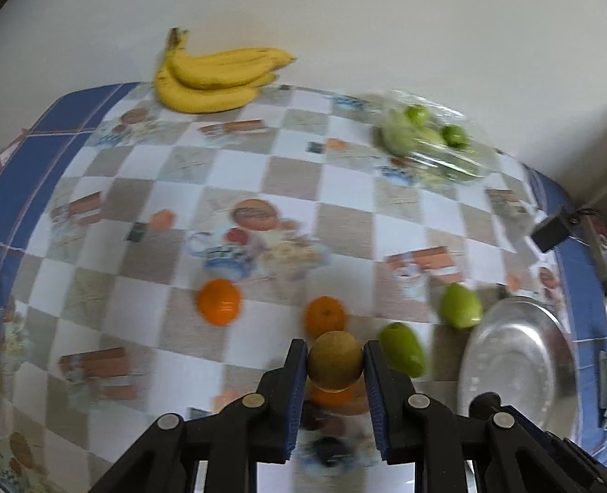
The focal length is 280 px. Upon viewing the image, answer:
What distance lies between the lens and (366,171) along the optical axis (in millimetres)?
352

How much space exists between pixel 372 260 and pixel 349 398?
143mm

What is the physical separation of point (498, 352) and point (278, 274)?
265 mm

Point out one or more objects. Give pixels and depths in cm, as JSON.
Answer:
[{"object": "round yellow fruit", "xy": [335, 360], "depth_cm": 10.4}]

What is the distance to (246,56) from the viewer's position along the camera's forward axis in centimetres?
35.5

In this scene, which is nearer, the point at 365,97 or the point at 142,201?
the point at 142,201

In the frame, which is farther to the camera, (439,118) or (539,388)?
(439,118)

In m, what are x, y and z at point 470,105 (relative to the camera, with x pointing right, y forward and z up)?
(0.295, 0.407, 0.270)

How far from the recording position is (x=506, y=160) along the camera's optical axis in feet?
1.457

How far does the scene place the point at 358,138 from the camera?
386 millimetres

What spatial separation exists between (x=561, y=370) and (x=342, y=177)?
15.76 inches

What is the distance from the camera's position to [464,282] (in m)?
0.294

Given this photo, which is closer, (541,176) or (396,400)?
(396,400)

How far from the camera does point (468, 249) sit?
0.319 m

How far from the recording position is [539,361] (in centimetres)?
25.1

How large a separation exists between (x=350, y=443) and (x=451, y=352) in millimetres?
141

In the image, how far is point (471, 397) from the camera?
225 mm

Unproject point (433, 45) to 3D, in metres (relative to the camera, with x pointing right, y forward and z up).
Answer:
(0.196, 0.338, 0.334)
